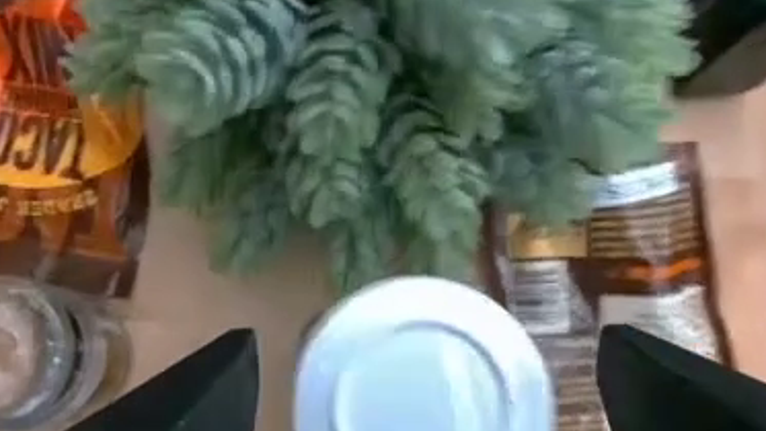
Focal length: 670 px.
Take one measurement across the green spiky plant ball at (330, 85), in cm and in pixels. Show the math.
Physical size ≈ 13.0 cm
Endpoints: (72, 85), (670, 85)
Size in pixels = 670 - 72 = 598 px
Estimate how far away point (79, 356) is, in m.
0.181
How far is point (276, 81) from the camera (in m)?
0.120
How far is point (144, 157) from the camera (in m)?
0.231
